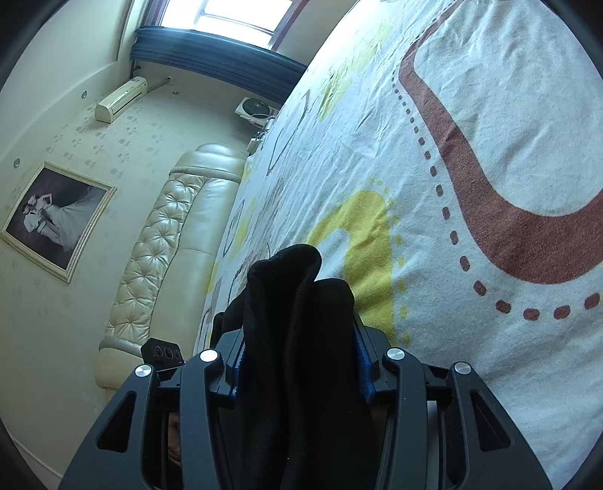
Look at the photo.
From the lens, the bedsheet at [490, 150] is about 6.8 centimetres away.
The depth at the spot at [234, 346] is 8.7 centimetres.
Measured in 3D, the distance from the padded cream headboard at [169, 234] to the spot at [358, 180] is 141.0 centimetres.
